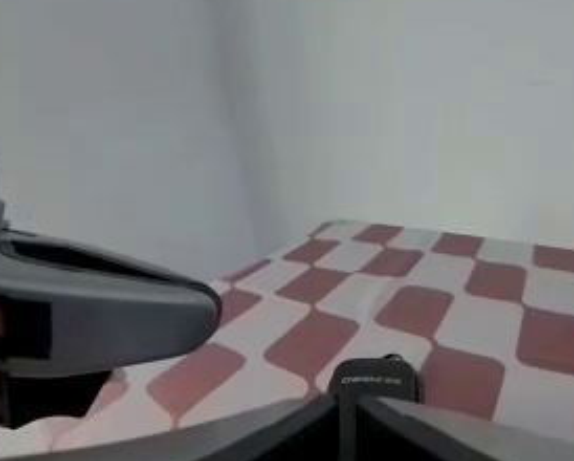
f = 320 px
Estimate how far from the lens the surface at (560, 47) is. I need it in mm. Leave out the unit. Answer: 570
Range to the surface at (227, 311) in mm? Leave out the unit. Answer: 375
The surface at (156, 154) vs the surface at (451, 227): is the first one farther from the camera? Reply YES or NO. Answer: YES.
